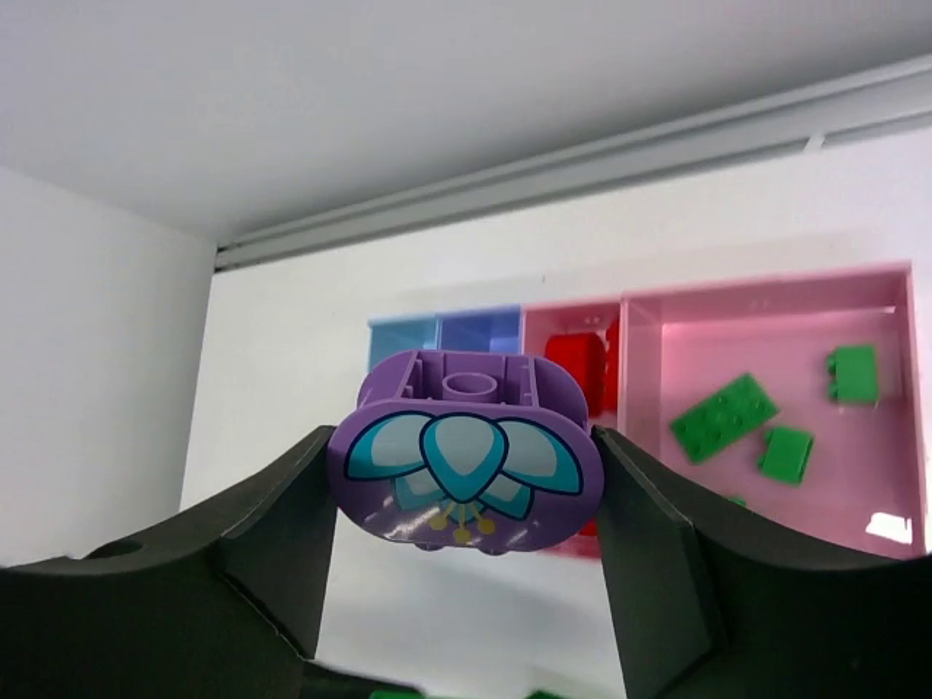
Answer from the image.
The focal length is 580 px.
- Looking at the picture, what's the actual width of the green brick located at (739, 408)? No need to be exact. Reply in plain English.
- It's about 3 centimetres across.
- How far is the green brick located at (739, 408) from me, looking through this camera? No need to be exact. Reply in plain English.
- The green brick located at (739, 408) sits about 37 centimetres away.
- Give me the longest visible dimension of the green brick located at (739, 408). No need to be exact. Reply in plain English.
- Roughly 6 centimetres.
